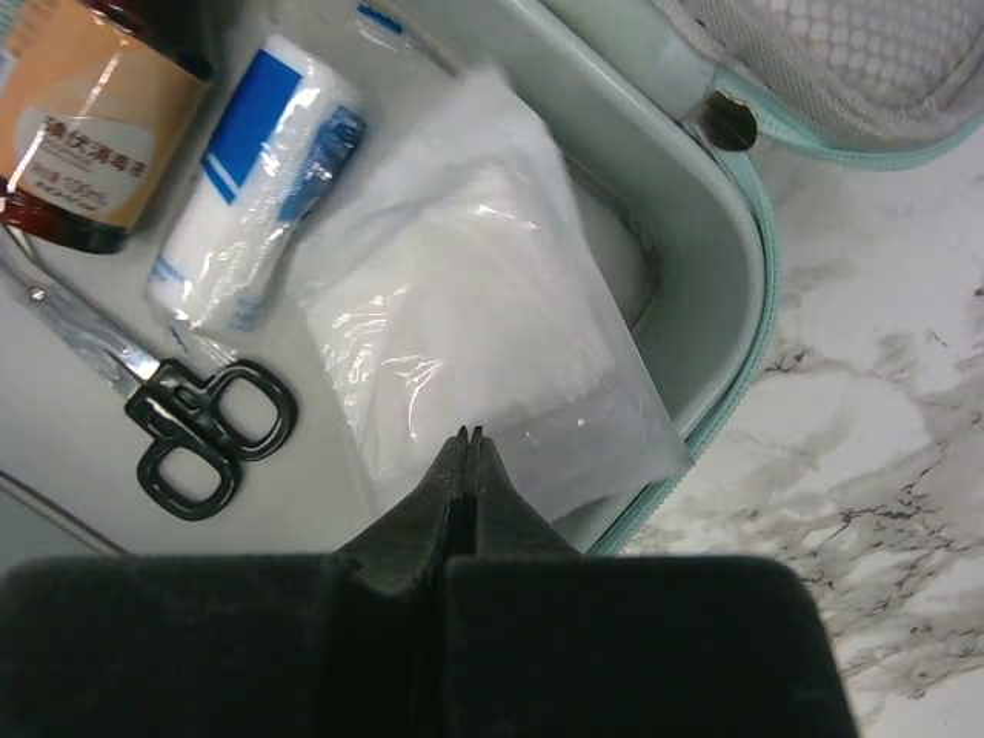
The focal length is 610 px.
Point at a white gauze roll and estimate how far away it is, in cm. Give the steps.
Location: (292, 126)
Edges: (181, 323), (327, 65)
Size in pixels = √((327 - 181)² + (323 - 65)²) = 296 px
Real size ≈ 8.5 cm
Distance from the camera = focal length × real size / size in pixels = 610 × 8.5 / 296 = 17.5 cm
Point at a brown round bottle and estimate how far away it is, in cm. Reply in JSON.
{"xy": [103, 77], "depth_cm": 15.0}
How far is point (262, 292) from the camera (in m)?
0.189
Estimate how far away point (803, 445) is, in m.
0.222
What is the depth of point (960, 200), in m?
0.205
